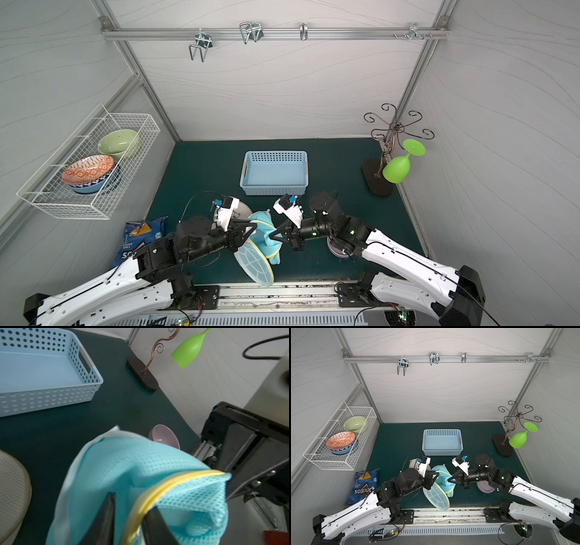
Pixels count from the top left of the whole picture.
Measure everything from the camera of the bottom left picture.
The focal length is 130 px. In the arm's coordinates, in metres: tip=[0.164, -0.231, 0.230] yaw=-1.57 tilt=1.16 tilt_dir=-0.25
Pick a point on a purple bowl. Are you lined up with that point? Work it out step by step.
Purple bowl: at (163, 436)
Spot straight below the gripper: (128, 499)
Offset right in the image ≈ 0.247 m
Offset up in the image ≈ 0.231 m
Image right, in the arm's axes = (cos(yaw), sin(yaw)) = (cos(-1.57), sin(-1.57)) = (0.001, -1.000)
Image up, in the arm's axes = (-sin(yaw), cos(yaw)) = (1.000, 0.001)
Move = offset right × image right + offset up × image up = 0.247 × (0.001, -1.000) + 0.231 × (1.000, 0.001) = (0.231, -0.247) m
Target = tip + move = (0.164, -0.231) + (0.231, -0.247) = (0.395, -0.478) m
Distance to move = √(0.231² + (-0.247)²) = 0.338 m
Lined up (within 0.02 m)? 0.338 ≥ 0.02, so no
